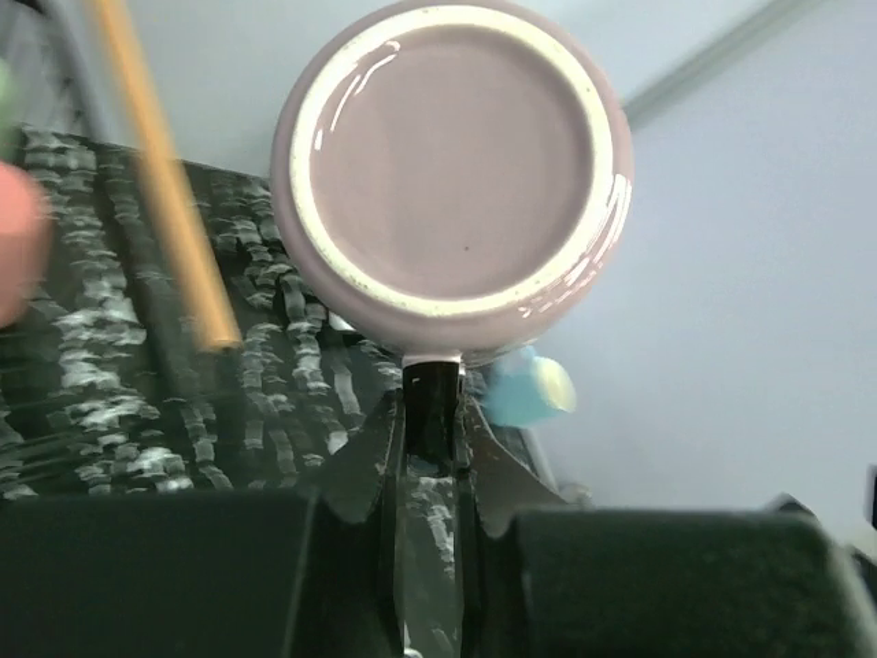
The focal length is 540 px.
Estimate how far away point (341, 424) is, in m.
0.586
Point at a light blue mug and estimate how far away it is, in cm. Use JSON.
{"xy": [530, 390], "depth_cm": 74.7}
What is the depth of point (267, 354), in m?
0.554
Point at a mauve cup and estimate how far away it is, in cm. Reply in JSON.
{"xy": [452, 161], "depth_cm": 11.7}
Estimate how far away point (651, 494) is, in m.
0.850
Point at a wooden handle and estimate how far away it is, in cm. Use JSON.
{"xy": [184, 239], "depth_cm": 30.5}
